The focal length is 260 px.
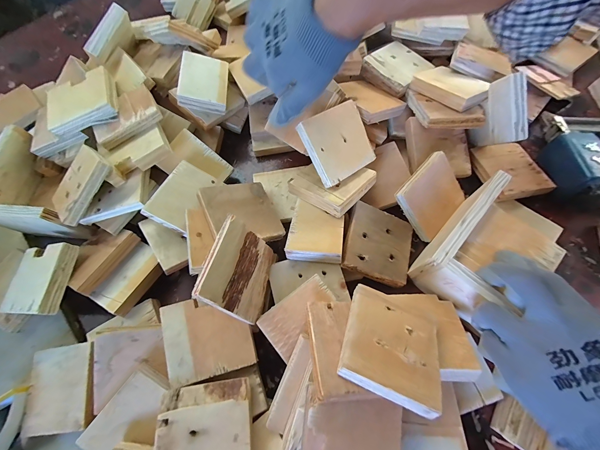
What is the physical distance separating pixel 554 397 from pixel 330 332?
0.166 metres

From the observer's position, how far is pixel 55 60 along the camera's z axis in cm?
55.3

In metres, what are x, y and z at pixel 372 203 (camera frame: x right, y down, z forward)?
(0.103, -0.031, 0.365)

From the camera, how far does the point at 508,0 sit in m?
0.198

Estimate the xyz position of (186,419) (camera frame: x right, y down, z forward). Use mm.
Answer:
(-109, 188, 246)

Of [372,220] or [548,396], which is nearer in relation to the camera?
[548,396]

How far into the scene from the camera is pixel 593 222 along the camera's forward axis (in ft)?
1.191

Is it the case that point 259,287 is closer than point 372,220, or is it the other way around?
point 259,287

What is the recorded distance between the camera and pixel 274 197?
1.263 ft

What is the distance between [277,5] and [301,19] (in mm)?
48

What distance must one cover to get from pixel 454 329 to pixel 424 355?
68 mm

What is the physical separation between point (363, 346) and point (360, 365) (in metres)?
0.018

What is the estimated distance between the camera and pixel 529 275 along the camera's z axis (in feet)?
0.696

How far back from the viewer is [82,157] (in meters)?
0.341

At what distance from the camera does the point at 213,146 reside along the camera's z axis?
1.342 ft

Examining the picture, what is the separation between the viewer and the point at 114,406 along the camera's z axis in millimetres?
270

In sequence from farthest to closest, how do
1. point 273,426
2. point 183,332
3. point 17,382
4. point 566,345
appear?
1. point 17,382
2. point 183,332
3. point 273,426
4. point 566,345

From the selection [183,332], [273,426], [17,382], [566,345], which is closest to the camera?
[566,345]

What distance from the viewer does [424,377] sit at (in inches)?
8.35

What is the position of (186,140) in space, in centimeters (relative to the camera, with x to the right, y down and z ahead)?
(-16.6, -12.4, 37.4)

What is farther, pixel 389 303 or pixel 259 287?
pixel 259 287

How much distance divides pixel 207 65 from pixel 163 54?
96 mm
